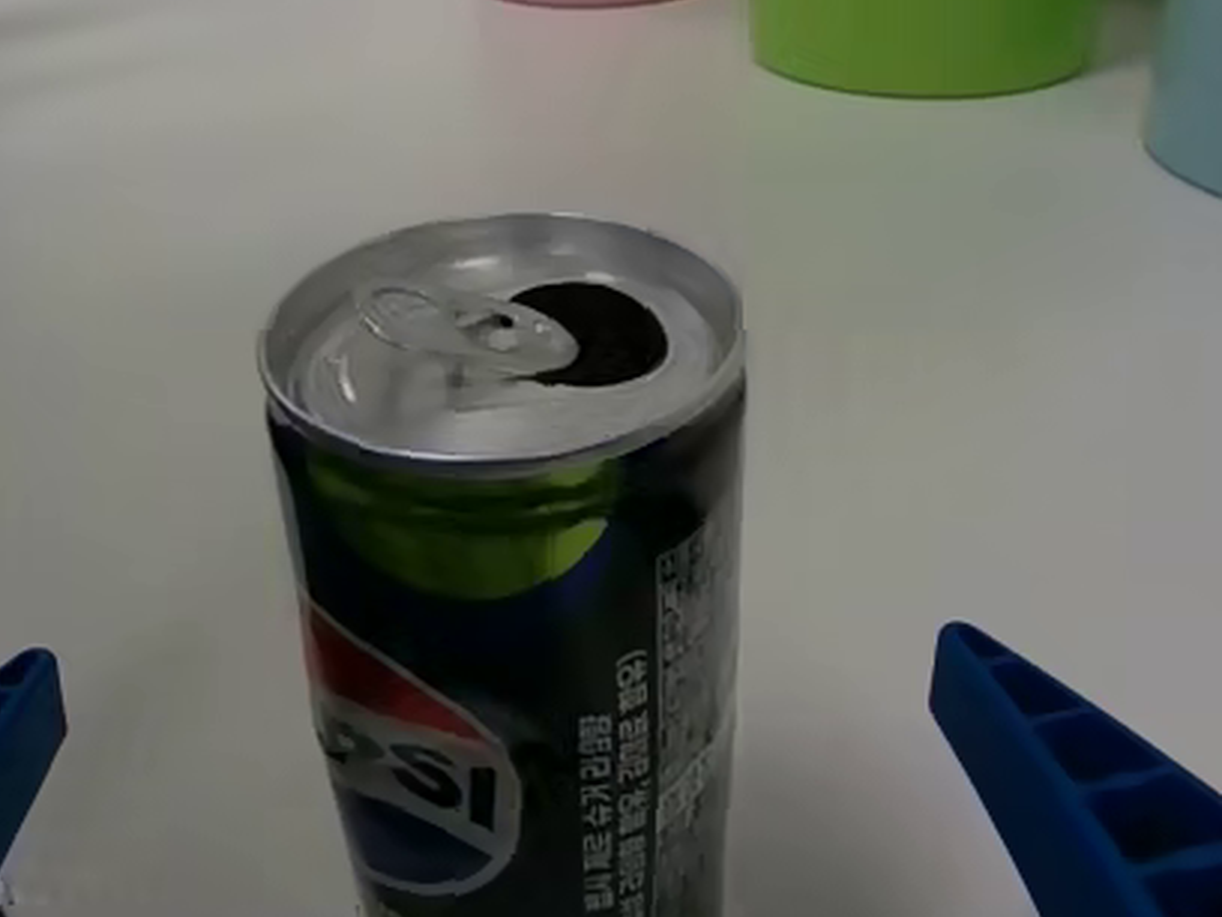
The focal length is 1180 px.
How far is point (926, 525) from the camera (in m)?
0.25
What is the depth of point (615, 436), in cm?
10.9
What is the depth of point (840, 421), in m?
0.28
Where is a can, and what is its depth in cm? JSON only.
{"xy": [522, 660], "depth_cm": 11.7}
